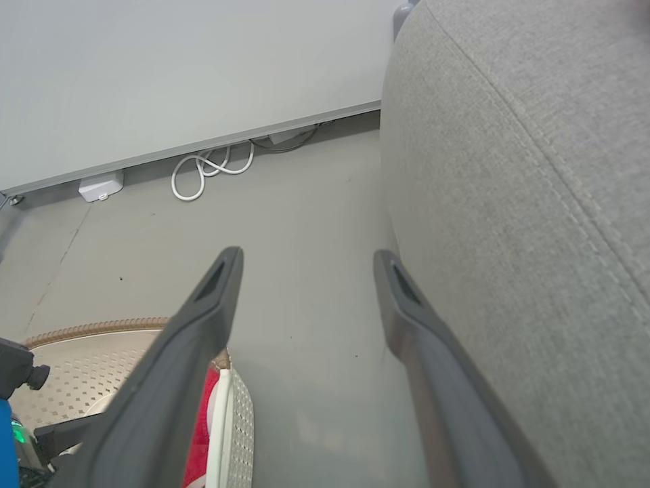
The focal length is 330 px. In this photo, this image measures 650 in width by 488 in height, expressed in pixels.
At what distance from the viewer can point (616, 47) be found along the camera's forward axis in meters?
0.16

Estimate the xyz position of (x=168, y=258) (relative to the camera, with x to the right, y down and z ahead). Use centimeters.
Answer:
(-29.5, 2.7, 60.9)

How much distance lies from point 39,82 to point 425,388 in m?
0.80

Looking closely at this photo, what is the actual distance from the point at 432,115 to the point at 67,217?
2.794 feet

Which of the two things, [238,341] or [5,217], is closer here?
[238,341]

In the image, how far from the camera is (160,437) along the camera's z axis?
56 millimetres

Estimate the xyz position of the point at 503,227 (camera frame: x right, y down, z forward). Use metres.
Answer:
(0.084, -0.008, 0.159)

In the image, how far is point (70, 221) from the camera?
0.73 m

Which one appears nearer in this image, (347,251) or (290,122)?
(347,251)

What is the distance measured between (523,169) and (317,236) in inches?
17.57

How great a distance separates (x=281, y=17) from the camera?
0.54 metres

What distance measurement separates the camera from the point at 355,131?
76.6cm

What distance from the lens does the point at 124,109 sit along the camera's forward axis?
62.2 centimetres

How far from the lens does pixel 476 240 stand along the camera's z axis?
0.18 metres

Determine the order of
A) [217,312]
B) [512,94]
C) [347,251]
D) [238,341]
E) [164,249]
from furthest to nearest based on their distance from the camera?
1. [164,249]
2. [347,251]
3. [238,341]
4. [512,94]
5. [217,312]

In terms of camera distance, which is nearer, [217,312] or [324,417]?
[217,312]

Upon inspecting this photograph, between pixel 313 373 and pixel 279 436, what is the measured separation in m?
0.09

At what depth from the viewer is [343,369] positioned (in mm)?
441

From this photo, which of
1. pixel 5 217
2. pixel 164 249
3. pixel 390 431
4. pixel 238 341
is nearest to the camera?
pixel 390 431

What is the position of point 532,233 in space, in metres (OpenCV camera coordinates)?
(0.089, -0.005, 0.144)

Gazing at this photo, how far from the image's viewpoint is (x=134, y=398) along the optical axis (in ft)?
0.19

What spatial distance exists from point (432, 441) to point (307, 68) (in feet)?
2.17

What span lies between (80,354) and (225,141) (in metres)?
0.49
